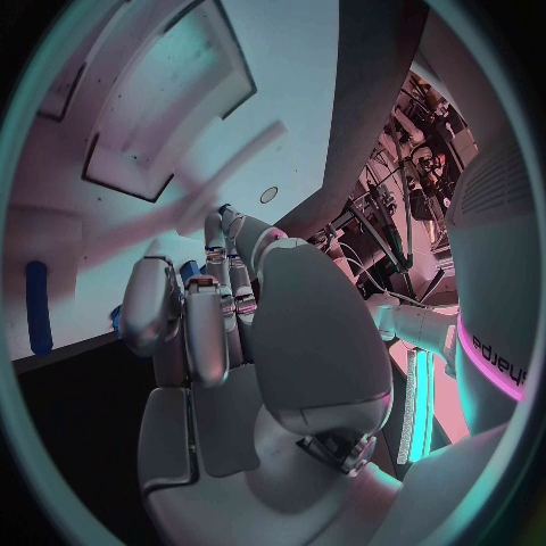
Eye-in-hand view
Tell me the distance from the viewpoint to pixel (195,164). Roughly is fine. Around 8 cm.
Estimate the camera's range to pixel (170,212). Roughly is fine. It's 10 cm away.
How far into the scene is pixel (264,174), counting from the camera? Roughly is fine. I'd say 13 cm.
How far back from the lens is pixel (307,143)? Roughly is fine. 13 cm or so.
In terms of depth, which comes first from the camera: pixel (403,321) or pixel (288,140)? Closer: pixel (288,140)
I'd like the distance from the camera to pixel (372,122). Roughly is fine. Roughly 14 cm.
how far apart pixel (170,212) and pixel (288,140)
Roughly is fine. I'd say 11 cm.
